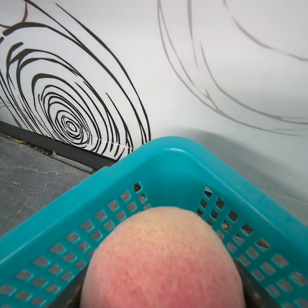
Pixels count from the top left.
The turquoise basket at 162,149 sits 6.5 centimeters from the gripper's fingertips.
